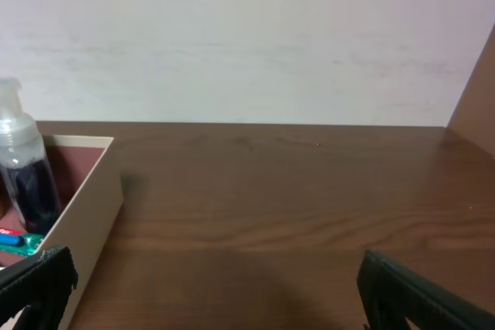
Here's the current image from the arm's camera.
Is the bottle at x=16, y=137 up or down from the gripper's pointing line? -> Move down.
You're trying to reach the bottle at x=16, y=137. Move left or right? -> Going by the photo, left.
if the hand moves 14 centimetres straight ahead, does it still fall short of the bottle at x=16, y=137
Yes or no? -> Yes.
